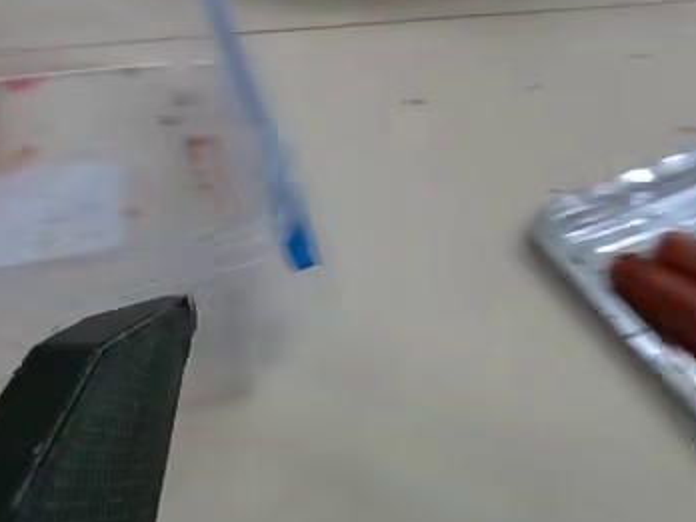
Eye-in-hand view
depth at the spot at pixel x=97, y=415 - 7.3cm
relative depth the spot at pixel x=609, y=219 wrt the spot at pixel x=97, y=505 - 19.9cm
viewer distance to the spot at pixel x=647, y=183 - 28.3cm
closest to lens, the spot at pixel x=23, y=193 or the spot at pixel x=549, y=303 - the spot at pixel x=549, y=303
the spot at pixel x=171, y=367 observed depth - 9.5cm
